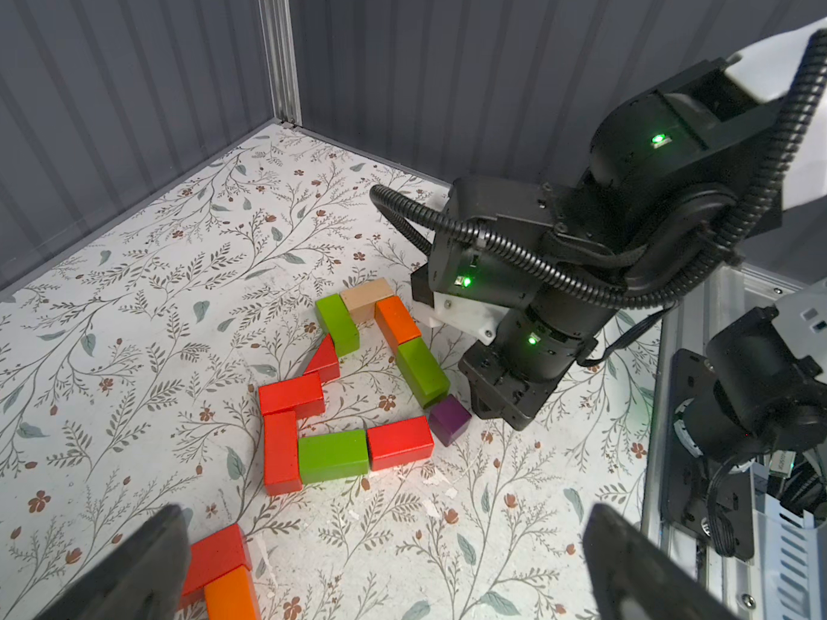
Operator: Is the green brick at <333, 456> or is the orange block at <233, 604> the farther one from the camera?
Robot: The more distant is the green brick.
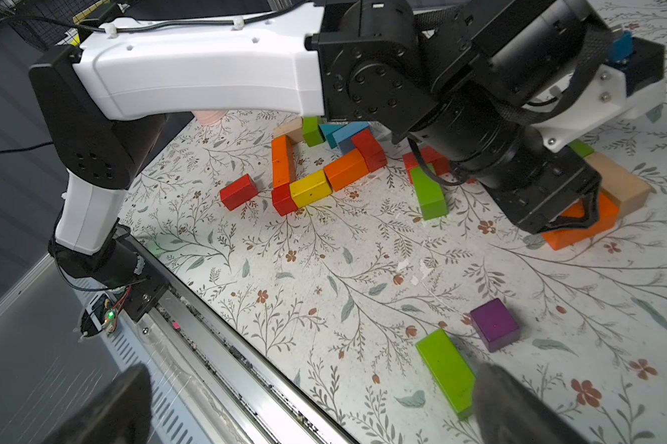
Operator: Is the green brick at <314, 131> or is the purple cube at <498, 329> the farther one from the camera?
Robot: The more distant is the green brick.
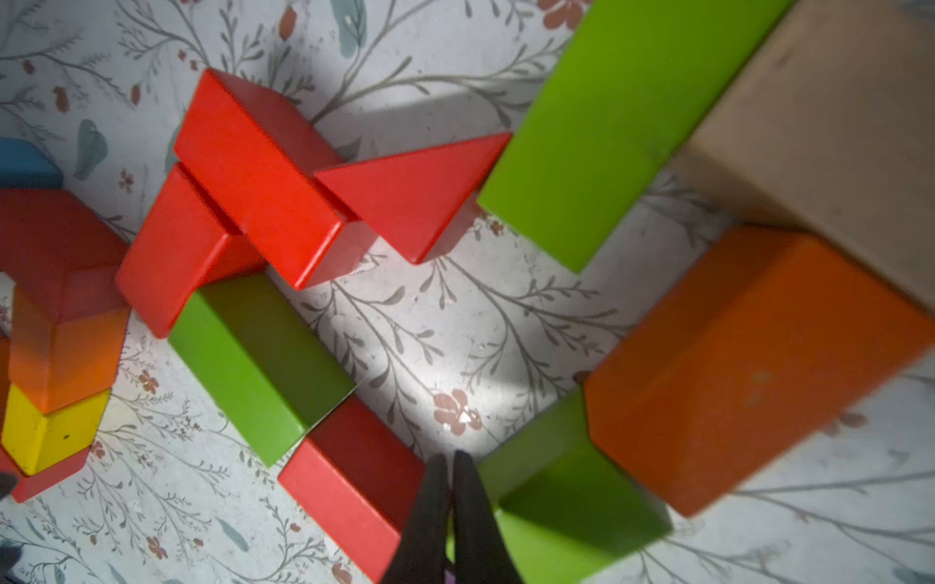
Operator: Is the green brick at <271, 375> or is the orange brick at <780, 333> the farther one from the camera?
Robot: The more distant is the green brick.
